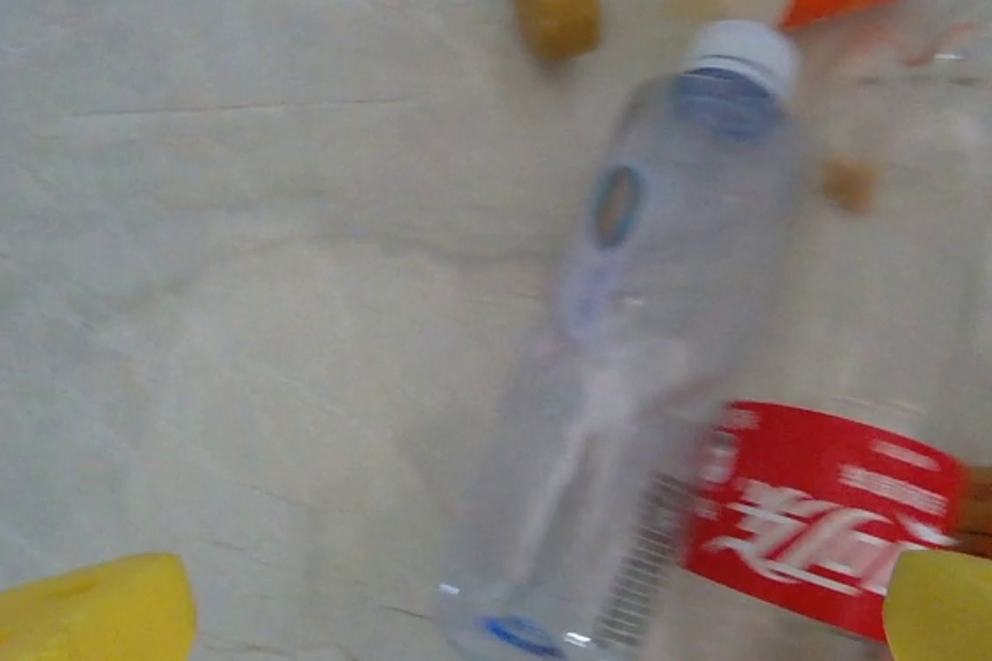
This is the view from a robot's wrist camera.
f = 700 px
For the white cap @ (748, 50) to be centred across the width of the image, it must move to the left.
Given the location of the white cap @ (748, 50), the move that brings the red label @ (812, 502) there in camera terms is 2 mm left, 118 mm up and 39 mm forward.
